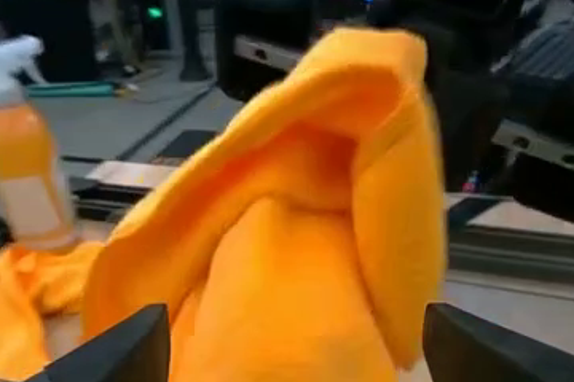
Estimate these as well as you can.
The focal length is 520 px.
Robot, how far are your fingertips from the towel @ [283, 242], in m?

0.039 m.

